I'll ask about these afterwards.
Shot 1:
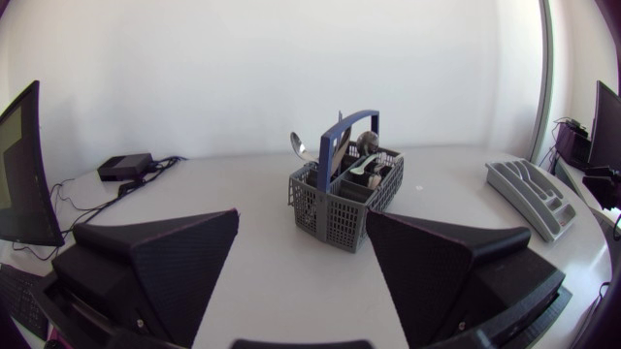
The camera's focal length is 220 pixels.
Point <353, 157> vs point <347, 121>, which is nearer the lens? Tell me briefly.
Looks like point <347, 121>.
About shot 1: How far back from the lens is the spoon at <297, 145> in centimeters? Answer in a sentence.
That's 41.4 cm.
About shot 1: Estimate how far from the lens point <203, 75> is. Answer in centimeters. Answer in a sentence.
I'd estimate 63.9 cm.
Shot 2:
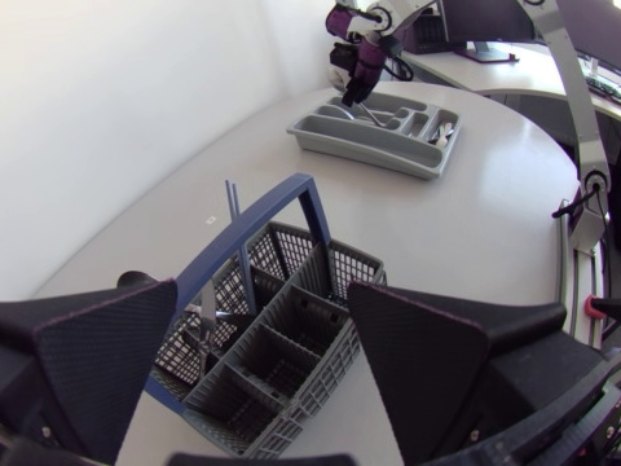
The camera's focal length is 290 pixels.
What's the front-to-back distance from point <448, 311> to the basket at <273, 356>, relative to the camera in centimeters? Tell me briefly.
About 23.7 cm.
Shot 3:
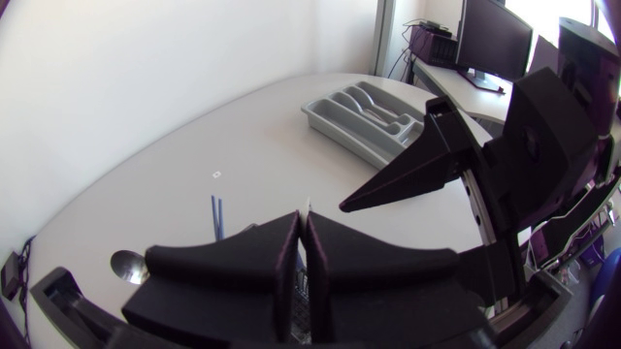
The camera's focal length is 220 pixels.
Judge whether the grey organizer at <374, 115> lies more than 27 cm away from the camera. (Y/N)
Y
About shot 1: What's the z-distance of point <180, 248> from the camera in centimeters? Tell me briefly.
Depth: 6.2 cm.
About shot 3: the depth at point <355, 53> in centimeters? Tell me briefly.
About 108.8 cm.
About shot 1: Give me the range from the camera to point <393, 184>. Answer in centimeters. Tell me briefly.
Maybe 41.5 cm.
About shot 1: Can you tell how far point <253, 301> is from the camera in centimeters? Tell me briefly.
Around 28.0 cm.
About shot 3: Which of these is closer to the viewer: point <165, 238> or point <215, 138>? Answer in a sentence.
The nearer one is point <165, 238>.
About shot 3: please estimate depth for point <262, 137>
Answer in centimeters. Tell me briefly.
Estimated at 56.8 cm.
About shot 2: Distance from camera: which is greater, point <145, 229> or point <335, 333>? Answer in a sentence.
Point <145, 229> is farther.
